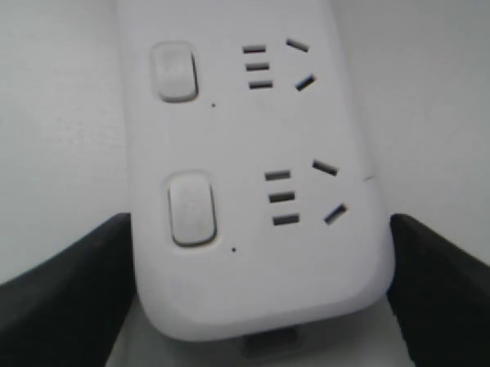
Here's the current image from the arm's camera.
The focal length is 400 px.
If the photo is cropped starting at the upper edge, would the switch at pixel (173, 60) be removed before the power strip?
Yes.
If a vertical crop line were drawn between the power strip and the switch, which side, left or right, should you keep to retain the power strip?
Right.
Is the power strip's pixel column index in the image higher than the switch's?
Yes.
